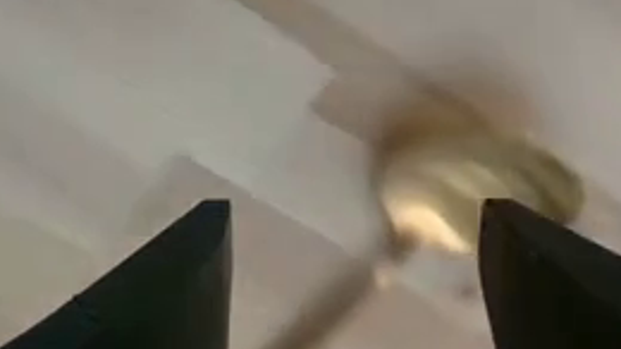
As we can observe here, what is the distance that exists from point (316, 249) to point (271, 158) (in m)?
0.032

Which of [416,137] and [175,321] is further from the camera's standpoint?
[416,137]

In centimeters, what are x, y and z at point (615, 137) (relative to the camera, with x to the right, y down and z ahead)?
(8.1, -1.0, 20.7)

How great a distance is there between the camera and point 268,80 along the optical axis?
200 mm

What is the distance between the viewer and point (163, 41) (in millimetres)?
195

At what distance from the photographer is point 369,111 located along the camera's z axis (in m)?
0.204

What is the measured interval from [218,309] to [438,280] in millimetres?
147

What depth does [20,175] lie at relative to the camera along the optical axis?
0.215 meters

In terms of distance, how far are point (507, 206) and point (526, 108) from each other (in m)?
0.105

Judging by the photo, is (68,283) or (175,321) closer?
(175,321)

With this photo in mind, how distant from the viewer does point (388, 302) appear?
23.6 cm

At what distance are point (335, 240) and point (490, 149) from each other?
51 mm

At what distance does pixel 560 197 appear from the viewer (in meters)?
0.205

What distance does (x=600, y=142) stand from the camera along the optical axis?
0.208 metres

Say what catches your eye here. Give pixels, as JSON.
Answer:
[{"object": "bowl", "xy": [471, 190]}]

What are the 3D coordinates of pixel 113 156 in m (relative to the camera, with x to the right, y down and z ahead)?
(-0.053, -0.005, 0.212)

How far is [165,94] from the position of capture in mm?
202

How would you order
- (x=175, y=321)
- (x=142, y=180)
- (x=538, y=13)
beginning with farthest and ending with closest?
(x=142, y=180), (x=538, y=13), (x=175, y=321)
